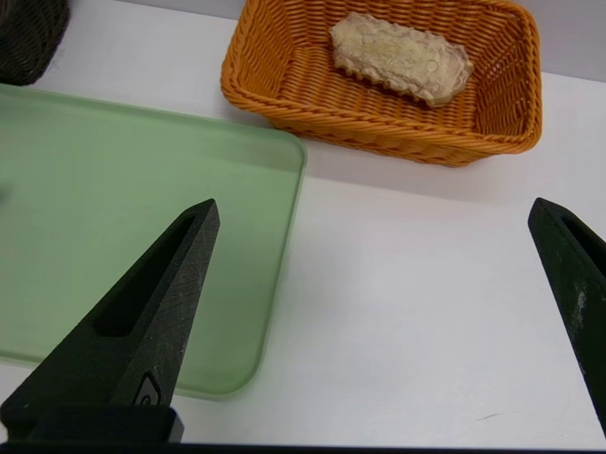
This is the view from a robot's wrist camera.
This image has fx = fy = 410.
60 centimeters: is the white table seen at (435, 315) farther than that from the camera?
no
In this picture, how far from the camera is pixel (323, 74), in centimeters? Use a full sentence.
Pixel (323, 74) sits 47.6 centimeters from the camera.
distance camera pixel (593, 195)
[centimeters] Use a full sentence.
The camera is separated from pixel (593, 195) by 42.0 centimeters.
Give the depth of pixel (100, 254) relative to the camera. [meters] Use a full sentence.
The camera sees pixel (100, 254) at a depth of 0.398 meters.
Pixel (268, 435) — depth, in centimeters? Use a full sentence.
Measured from the camera, pixel (268, 435) is 33.2 centimeters away.
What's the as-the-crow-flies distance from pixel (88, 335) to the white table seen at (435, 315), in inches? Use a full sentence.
The white table seen at (435, 315) lies at a distance from pixel (88, 335) of about 13.4 inches.
